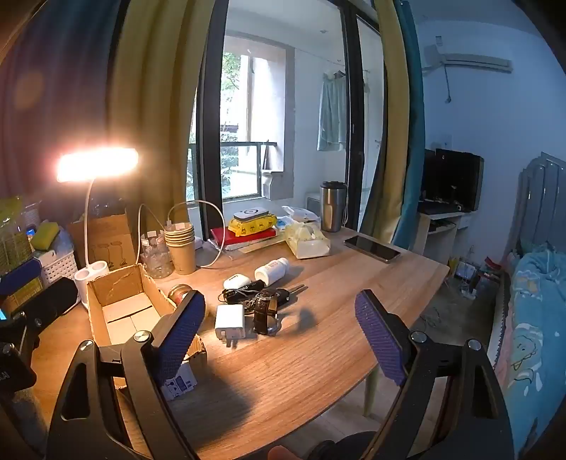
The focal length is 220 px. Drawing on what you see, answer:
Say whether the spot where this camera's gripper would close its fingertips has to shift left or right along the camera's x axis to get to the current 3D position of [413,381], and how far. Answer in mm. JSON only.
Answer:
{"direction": "right", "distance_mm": 42}

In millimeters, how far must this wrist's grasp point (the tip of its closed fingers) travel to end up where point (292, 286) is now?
331

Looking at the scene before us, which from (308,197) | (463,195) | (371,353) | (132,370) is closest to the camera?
(132,370)

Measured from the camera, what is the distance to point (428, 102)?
1.415 m

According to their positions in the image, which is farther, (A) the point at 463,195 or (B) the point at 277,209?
(B) the point at 277,209

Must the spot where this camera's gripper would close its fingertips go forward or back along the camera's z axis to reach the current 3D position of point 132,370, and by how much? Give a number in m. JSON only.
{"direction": "back", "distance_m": 0.080}

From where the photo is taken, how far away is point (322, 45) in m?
1.674

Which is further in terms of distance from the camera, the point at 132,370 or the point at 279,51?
the point at 279,51

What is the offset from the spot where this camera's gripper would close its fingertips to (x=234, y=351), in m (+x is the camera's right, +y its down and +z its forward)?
(-0.068, 0.142, 0.157)

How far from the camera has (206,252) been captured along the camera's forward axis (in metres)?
0.606

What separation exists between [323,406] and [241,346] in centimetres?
15.2

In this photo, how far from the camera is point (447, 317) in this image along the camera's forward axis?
1105mm

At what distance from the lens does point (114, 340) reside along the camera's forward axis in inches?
10.04

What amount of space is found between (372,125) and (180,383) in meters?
2.332

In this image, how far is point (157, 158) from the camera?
1.685ft

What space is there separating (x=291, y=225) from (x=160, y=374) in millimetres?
570

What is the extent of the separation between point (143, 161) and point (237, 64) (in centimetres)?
233.5

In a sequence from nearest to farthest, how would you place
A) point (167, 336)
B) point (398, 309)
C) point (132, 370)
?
point (132, 370)
point (167, 336)
point (398, 309)

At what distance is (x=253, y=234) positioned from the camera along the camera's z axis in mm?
633

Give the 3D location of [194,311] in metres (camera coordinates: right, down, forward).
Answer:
(-0.042, 0.040, 0.099)

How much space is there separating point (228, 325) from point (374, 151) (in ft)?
6.951

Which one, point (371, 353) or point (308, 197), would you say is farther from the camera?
point (308, 197)

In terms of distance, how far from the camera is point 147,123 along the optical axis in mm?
449

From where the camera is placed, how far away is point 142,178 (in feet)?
1.659

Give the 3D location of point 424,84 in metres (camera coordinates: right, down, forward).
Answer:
(1.397, -1.409, 1.382)

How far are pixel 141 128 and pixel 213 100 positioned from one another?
11.22 inches

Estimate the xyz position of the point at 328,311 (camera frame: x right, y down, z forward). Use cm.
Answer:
(9.0, 14.6, 36.9)
